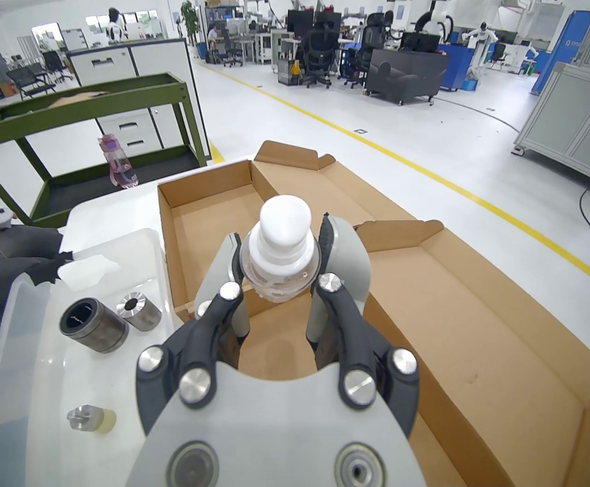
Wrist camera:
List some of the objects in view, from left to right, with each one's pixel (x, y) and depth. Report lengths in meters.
1. green metal cart: [58, 195]; 0.887 m
2. silver metal cylinder: [87, 321]; 0.260 m
3. small clear yellow bottle: [87, 418]; 0.210 m
4. pink water bottle: [122, 174]; 0.902 m
5. silver metal cylinder: [134, 307]; 0.292 m
6. white cabinet: [145, 130]; 1.695 m
7. blue trash bin: [201, 47]; 5.360 m
8. black office chair: [232, 56]; 5.267 m
9. black office chair: [319, 52]; 3.378 m
10. black office chair: [373, 37]; 3.221 m
11. black office chair: [498, 55]; 4.806 m
12. brown cardboard box: [504, 400]; 0.201 m

